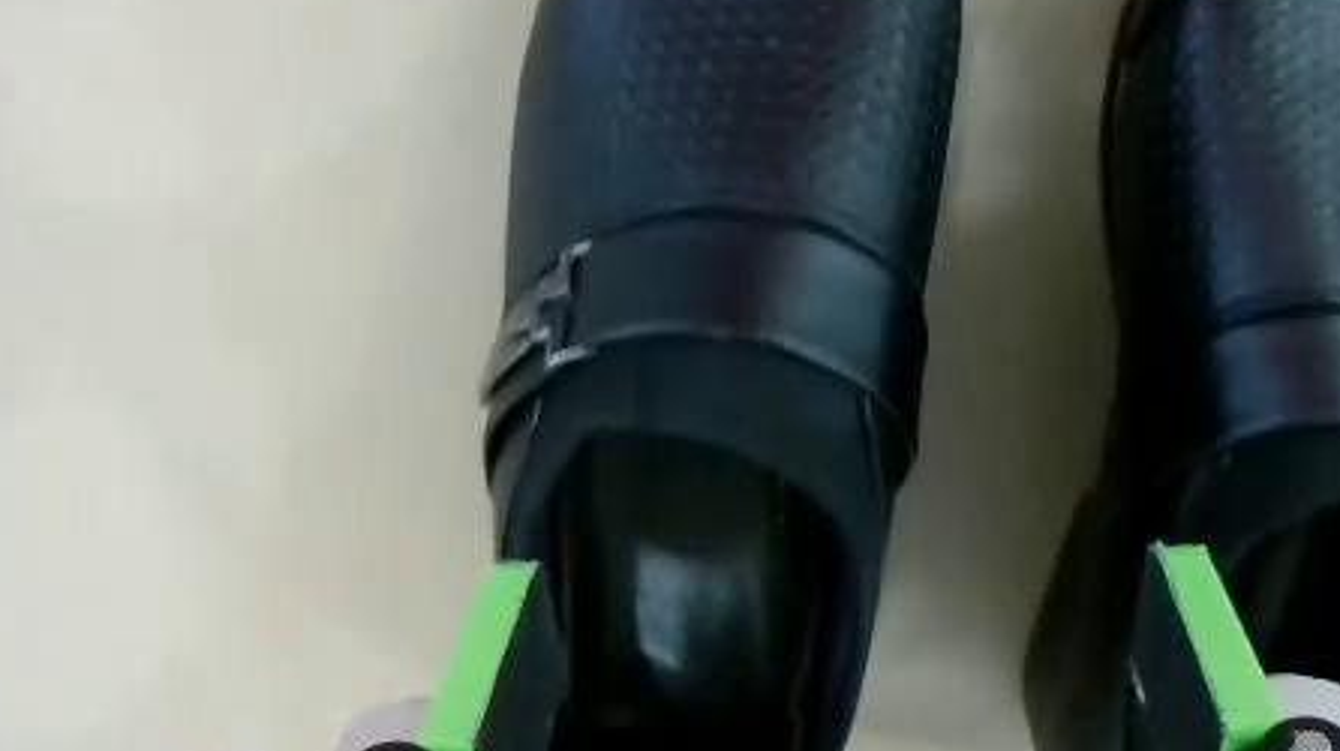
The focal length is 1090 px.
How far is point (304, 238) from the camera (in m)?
0.251
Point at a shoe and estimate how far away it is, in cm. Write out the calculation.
Position in the image: (743, 58)
Edges: (509, 247), (921, 292)
Size in pixels = √((921 − 509)² + (292 − 247)²) = 414 px
True size ≈ 7.7 cm
Depth = focal length × true size / size in pixels = 1090 × 7.7 / 414 = 20.3 cm
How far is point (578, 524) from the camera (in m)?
0.174
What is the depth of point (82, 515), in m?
0.258
